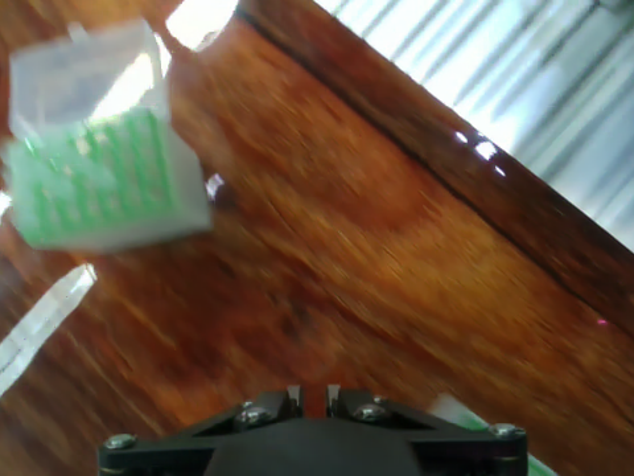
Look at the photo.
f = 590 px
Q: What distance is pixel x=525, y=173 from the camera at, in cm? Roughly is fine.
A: 58 cm
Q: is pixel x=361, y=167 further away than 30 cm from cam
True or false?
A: true
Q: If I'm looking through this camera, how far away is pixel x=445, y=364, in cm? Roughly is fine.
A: 57 cm
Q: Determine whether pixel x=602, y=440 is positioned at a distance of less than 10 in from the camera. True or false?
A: false
